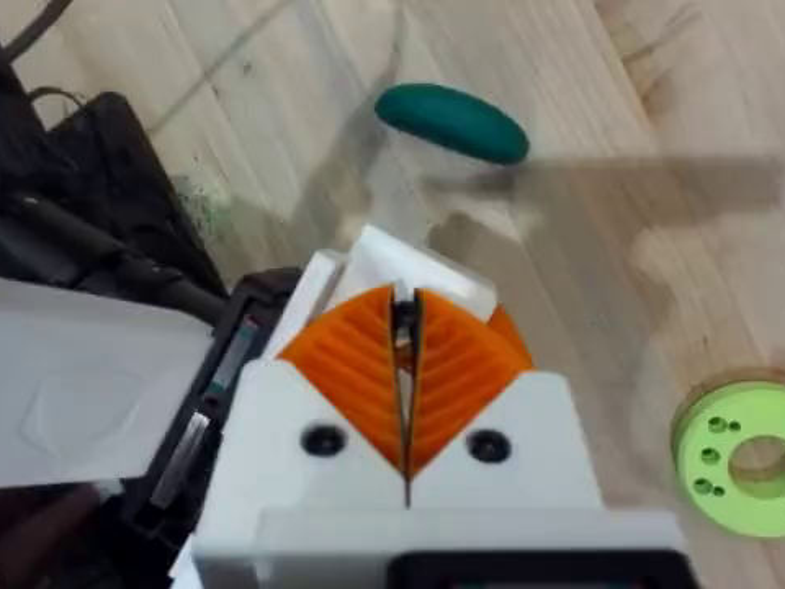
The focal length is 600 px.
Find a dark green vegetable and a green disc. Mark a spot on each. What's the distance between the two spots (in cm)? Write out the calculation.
Dark green vegetable: pixel (437, 113), depth ≈ 33.0 cm
Green disc: pixel (774, 501), depth ≈ 33.3 cm
Offset across the image ≈ 28.6 cm
Depth offset = 33.3 − 33.0 = 0.3 cm
Distance = √(offset across the image² + depth offset²) = √(28.6² + 0.3²) = 28.6 cm
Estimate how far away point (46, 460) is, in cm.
17.1
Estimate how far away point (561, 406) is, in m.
0.127
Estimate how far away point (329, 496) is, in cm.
10.7
